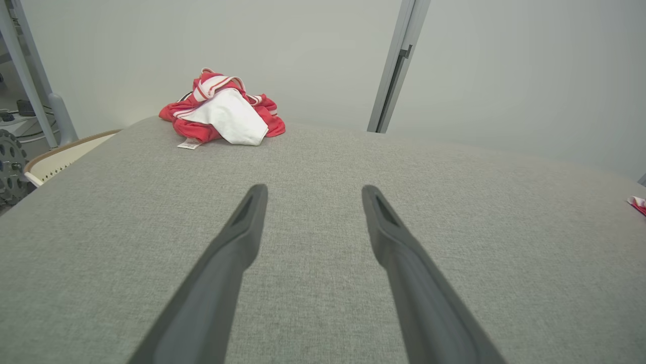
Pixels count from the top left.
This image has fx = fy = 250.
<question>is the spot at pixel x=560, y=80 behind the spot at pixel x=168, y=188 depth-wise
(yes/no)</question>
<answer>Yes.</answer>
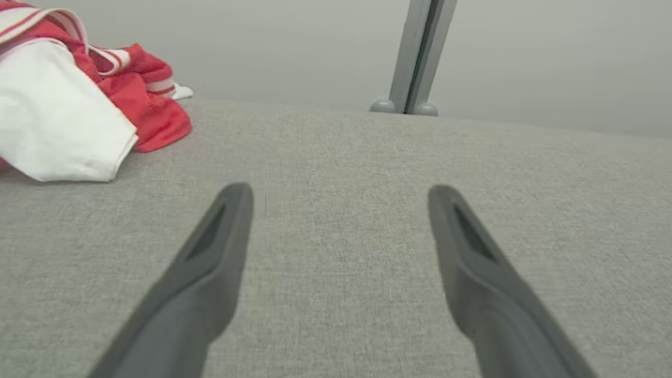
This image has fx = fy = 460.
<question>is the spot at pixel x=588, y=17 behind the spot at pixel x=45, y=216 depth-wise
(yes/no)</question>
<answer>Yes.</answer>
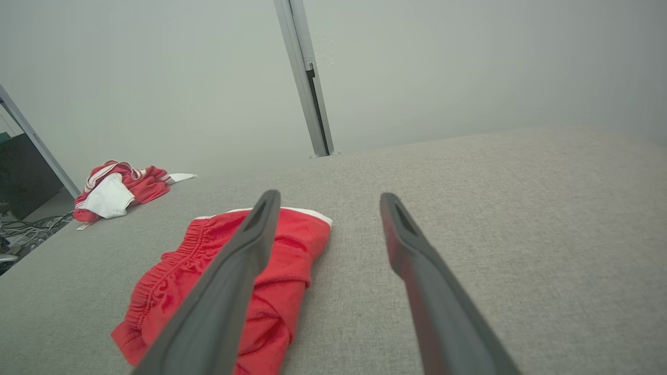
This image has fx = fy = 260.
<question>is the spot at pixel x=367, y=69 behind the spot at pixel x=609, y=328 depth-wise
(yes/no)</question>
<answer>Yes.</answer>
